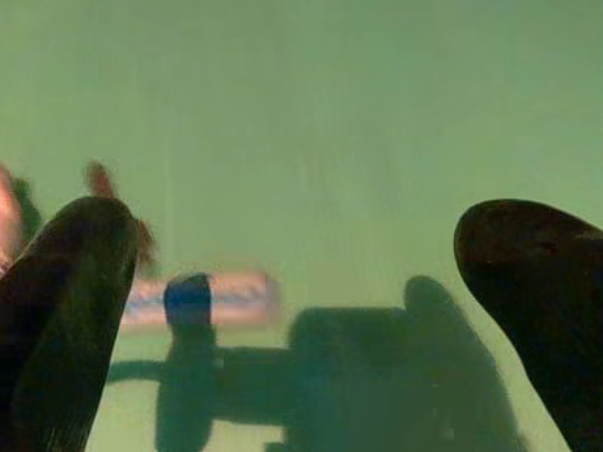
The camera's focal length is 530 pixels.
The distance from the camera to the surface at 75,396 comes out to 7.4 centimetres.
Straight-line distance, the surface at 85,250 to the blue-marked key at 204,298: 9.6 centimetres.
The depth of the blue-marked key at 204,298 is 17.3 centimetres.
